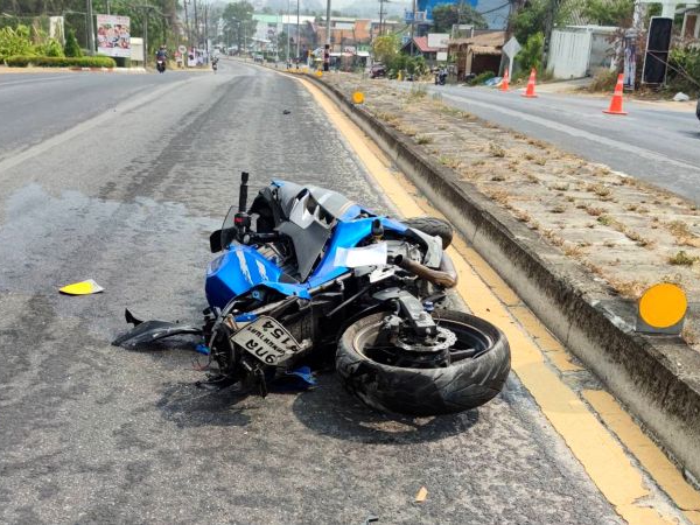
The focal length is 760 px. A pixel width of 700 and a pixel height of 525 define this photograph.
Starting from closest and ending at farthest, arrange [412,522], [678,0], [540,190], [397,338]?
1. [412,522]
2. [397,338]
3. [540,190]
4. [678,0]

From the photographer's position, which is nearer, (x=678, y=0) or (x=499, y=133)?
(x=499, y=133)

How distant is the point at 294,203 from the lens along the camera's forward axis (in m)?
4.07

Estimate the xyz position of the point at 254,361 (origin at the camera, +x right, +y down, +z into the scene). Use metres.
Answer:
(-0.39, 0.41, 3.10)

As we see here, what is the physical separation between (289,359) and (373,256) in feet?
2.19

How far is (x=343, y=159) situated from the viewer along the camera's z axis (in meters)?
9.78

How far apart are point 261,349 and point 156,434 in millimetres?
527

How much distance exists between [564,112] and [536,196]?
13.3 m

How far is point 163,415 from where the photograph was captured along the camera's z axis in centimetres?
310

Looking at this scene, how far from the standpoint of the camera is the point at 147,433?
2947mm

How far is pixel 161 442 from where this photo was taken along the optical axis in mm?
2887

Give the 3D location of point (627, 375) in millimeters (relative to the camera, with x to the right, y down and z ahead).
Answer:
(1220, 496, 3382)

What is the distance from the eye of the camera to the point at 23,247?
542 centimetres

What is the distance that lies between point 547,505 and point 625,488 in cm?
33

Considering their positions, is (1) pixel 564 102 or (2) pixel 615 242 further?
(1) pixel 564 102

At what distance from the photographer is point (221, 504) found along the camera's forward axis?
251cm

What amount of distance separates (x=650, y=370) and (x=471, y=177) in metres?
4.68

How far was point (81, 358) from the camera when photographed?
11.8 feet

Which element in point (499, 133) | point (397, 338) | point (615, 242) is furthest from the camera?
point (499, 133)

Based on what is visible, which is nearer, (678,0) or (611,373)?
(611,373)

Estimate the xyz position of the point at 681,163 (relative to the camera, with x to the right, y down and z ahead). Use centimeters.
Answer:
(463, -138, 1074)

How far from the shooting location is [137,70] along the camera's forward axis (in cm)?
6235

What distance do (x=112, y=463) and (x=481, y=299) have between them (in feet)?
8.72
